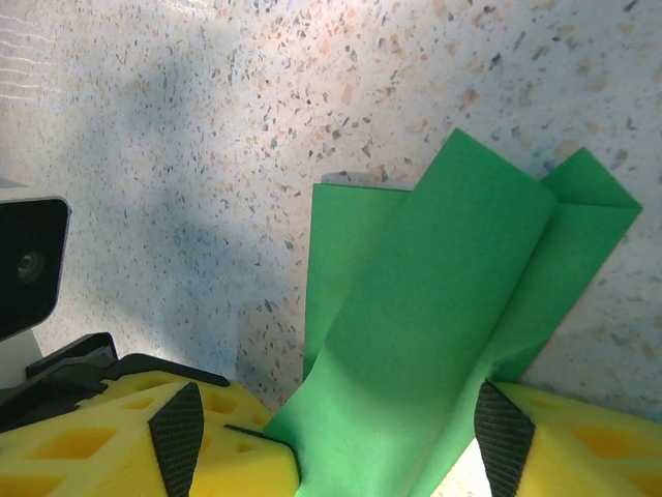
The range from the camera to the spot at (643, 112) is 0.07 m.
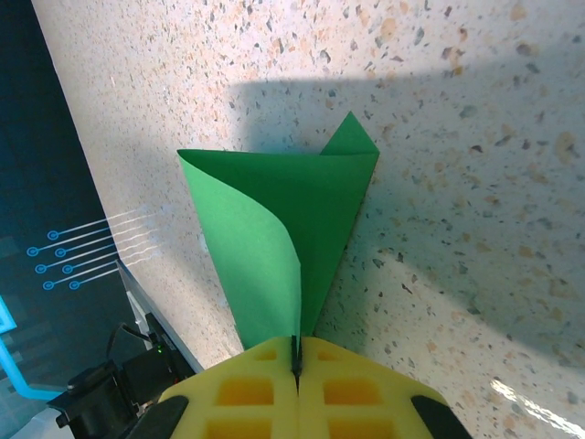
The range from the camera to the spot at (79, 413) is 0.41 m.
